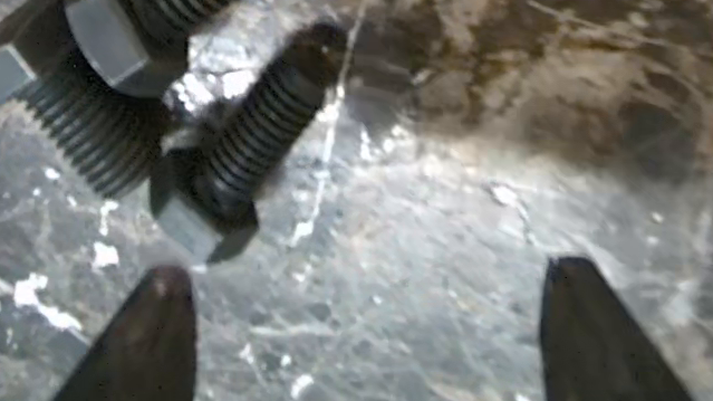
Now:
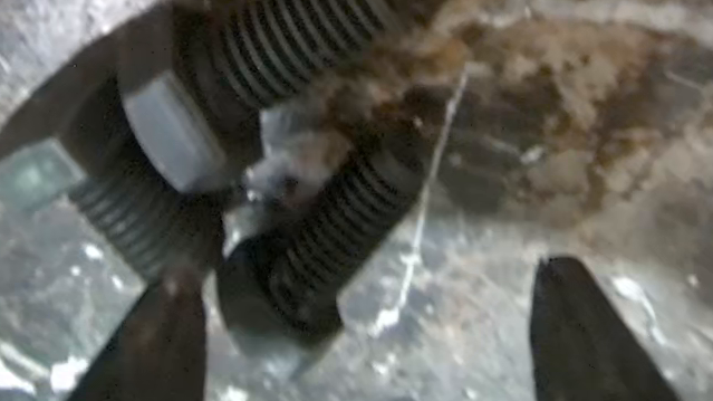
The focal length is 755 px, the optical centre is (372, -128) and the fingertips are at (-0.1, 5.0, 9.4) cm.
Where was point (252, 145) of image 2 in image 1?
[180, 60]
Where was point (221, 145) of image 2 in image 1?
[149, 52]
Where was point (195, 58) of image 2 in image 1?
out of view
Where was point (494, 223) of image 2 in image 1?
[391, 139]
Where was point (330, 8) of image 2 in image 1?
out of view
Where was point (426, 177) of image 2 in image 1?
[333, 98]
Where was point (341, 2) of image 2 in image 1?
out of view
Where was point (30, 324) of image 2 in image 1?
out of view
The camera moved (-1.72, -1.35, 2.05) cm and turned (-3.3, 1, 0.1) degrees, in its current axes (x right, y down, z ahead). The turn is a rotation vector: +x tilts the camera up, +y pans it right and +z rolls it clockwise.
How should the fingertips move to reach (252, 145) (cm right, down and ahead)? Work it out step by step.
Match in image 1: (180, 60)
Lens distortion: small
Without the rotation = (180, 60) rotated by (3.3, -1, -0.1) degrees = (169, 16)
Parallax in y = 16 − 145 = -129 px
Pixels from centre = 16 − (-128) = 144 px
Depth = (focal length × move down − pixels from centre × move ahead) ÷ parallax = (755 × (-1.35) − 144 × 2.05) ÷ (-129) = (-1019.25 − 295.2) ÷ (-129) = -1314.45 ÷ (-129) = 10.2 cm
Right of the camera ≈ -1.6 cm
Down from the camera ≈ 3.5 cm
From the fingertips = (right, down, depth) − fingertips = (-1.6, 3.5, 10.2) − (-0.1, 5.0, 9.4) = (-1.5, -1.5, 0.8) cm
Between the fingers? maybe
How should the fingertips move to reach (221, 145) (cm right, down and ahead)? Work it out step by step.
Match in image 1: (149, 52)
Lens distortion: small
Without the rotation = (149, 52) rotated by (3.3, -1, -0.1) degrees = (138, 8)
Parallax in y = 8 − 145 = -137 px
Pixels from centre = 8 − (-128) = 136 px
Depth = (focal length × move down − pixels from centre × move ahead) ÷ parallax = (755 × (-1.35) − 136 × 2.05) ÷ (-137) = (-1019.25 − 278.8) ÷ (-137) = -1298.05 ÷ (-137) = 9.5 cm
Right of the camera ≈ -1.9 cm
Down from the camera ≈ 3.2 cm
From the fingertips = (right, down, depth) − fingertips = (-1.9, 3.2, 9.5) − (-0.1, 5.0, 9.4) = (-1.8, -1.8, 0.1) cm
Between the fingers? maybe
